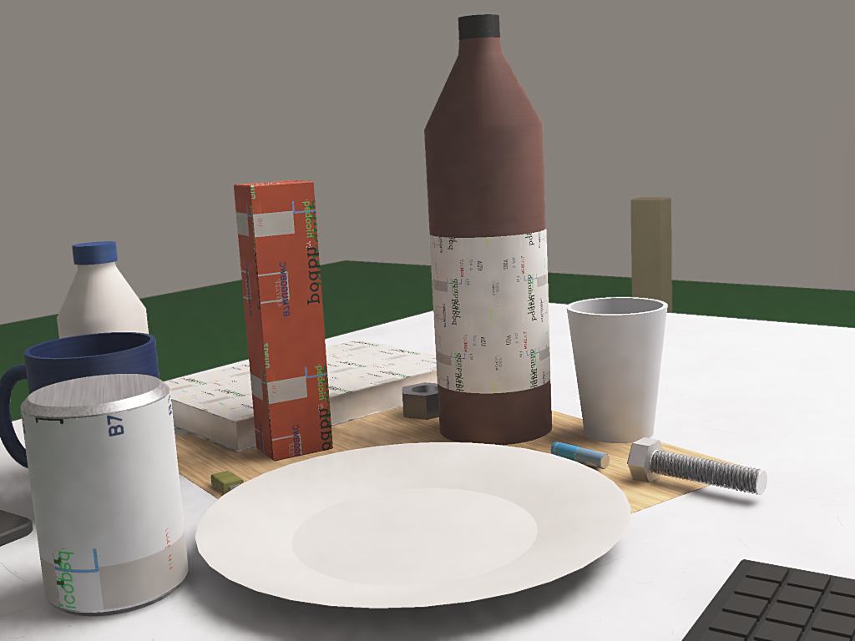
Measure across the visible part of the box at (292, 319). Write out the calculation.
Real size ≈ 5.7 cm
Endpoints: (245, 323), (322, 317)
Apparent size = √((322 − 245)² + (323 − 317)²) = 77 px
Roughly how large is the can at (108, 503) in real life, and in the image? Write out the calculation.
Real size ≈ 12.3 cm
Endpoints: (92, 377), (123, 612)
Apparent size = √((123 − 92)² + (612 − 377)²) = 237 px
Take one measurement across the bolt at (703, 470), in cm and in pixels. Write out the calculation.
Real size ≈ 8.7 cm
Endpoints: (629, 456), (766, 483)
Apparent size = √((766 − 629)² + (483 − 456)²) = 140 px
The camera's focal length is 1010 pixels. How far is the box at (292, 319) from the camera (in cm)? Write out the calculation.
Depth = focal length × real size / apparent size = 1010 × 5.7 / 77 = 74.8 cm
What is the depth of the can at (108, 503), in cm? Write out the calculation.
Depth = focal length × real size / apparent size = 1010 × 12.3 / 237 = 52.4 cm
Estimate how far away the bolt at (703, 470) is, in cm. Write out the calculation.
Depth = focal length × real size / apparent size = 1010 × 8.7 / 140 = 62.8 cm
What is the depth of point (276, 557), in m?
0.55
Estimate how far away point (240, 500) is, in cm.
61.7
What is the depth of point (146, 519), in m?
0.51
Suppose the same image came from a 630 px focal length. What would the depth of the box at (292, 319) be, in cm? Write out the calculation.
Depth = focal length × real size / apparent size = 630 × 5.7 / 77 = 46.6 cm
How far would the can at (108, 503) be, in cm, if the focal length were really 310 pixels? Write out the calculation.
Depth = focal length × real size / apparent size = 310 × 12.3 / 237 = 16.1 cm
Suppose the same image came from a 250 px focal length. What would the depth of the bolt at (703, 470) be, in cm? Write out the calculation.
Depth = focal length × real size / apparent size = 250 × 8.7 / 140 = 15.5 cm
